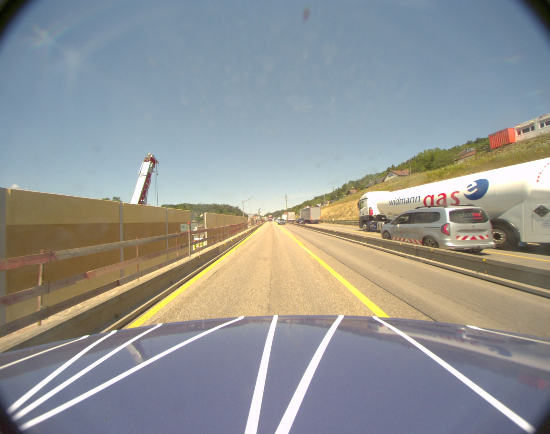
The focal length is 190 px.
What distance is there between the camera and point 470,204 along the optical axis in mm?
8717

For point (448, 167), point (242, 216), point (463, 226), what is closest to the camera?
point (463, 226)

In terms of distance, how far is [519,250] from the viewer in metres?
5.88

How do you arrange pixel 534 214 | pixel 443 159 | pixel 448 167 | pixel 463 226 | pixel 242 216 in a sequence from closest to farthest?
pixel 463 226 → pixel 534 214 → pixel 448 167 → pixel 242 216 → pixel 443 159

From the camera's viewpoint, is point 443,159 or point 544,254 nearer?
point 544,254

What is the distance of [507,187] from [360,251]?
19.1 feet

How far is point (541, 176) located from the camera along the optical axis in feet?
21.3

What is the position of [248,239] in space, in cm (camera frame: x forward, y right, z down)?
(1597, -228, 165)

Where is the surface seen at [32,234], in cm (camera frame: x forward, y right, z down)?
(713, -901, 58)

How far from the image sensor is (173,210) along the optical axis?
1743 centimetres

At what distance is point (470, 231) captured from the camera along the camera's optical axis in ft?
19.4

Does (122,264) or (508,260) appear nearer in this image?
(508,260)

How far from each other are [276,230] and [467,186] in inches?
756

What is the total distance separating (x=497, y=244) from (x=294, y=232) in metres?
15.9

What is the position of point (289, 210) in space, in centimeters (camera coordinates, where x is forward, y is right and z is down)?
(6094, 412, -282)

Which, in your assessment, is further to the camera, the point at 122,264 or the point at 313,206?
the point at 313,206

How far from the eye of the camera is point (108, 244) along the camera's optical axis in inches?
410

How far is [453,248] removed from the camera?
20.7ft

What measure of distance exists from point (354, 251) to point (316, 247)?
2072 mm

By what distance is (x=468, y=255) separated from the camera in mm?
5886

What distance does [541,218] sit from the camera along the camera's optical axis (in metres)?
6.44

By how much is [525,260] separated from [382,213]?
10.9 metres

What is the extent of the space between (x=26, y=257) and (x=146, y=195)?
17.3 meters
